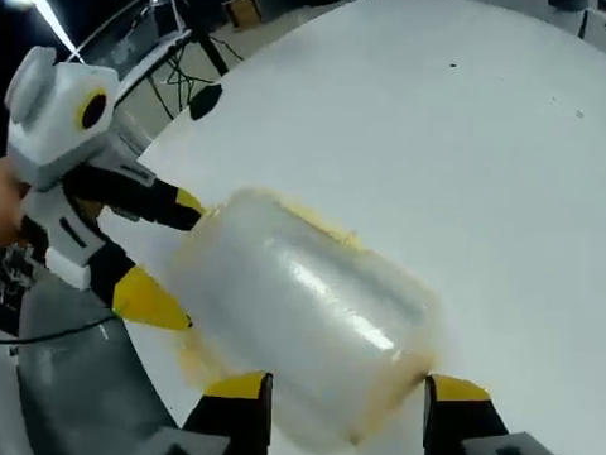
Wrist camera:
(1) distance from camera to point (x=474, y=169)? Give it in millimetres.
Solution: Roughly 216 mm.
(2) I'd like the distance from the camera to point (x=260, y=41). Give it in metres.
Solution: That's 2.799 m.
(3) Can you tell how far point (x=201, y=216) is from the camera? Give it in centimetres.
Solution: Maybe 21.1 cm.
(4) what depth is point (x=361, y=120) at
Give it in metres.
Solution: Point (x=361, y=120) sits about 0.301 m away.
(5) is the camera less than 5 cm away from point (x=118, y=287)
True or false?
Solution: False
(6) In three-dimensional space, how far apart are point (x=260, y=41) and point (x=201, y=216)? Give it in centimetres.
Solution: Looks like 356.1 cm.
